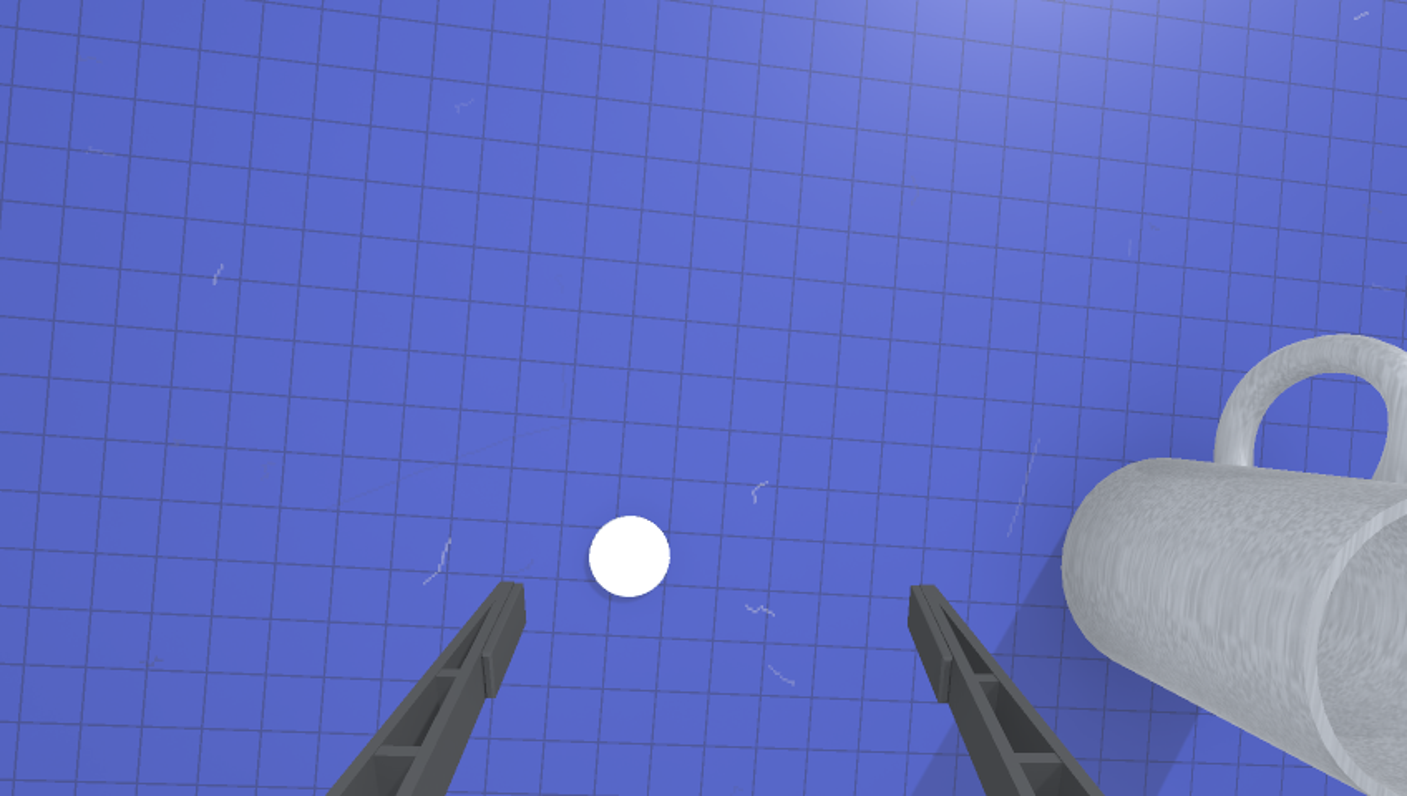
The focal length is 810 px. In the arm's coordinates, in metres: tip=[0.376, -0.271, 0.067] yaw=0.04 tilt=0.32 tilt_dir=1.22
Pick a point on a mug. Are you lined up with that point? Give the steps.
Mug: pixel (1263, 576)
Spot straight below the gripper: (673, 515)
Gap right in the picture ~ 0.126 m
Gap up in the picture ~ -0.005 m
Picture right, in the arm's axes = (cos(yaw), sin(yaw)) = (cos(0.04), sin(0.04)) = (0.999, 0.040)
Picture up, in the arm's axes = (-sin(yaw), cos(yaw)) = (-0.040, 0.999)
Move = gap right * picture right + gap up * picture up = 0.126 * (0.999, 0.040) + (-0.005) * (-0.040, 0.999) = (0.126, 0.000) m
New position = tip + move = (0.376, -0.271) + (0.126, 0.000) = (0.502, -0.271) m
Length of the move = sqrt(0.126**2 + 0.000**2) = 0.126 m
Lined up (within 0.02 m)? 0.126 >= 0.02, so no
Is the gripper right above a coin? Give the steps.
Coin: pixel (629, 556)
Spot straight below the gripper: (673, 515)
Gap right in the picture ~ -0.014 m
Gap up in the picture ~ -0.012 m
Picture right, in the arm's axes = (cos(yaw), sin(yaw)) = (cos(0.04), sin(0.04)) = (0.999, 0.040)
Picture up, in the arm's axes = (-sin(yaw), cos(yaw)) = (-0.040, 0.999)
Move = gap right * picture right + gap up * picture up = -0.014 * (0.999, 0.040) + (-0.012) * (-0.040, 0.999) = (-0.014, -0.013) m
New position = tip + move = (0.376, -0.271) + (-0.014, -0.013) = (0.362, -0.284) m
Length of the move = sqrt((-0.014)**2 + (-0.013)**2) = 0.019 m
Lined up (within 0.02 m)? 0.019 < 0.02, so yes
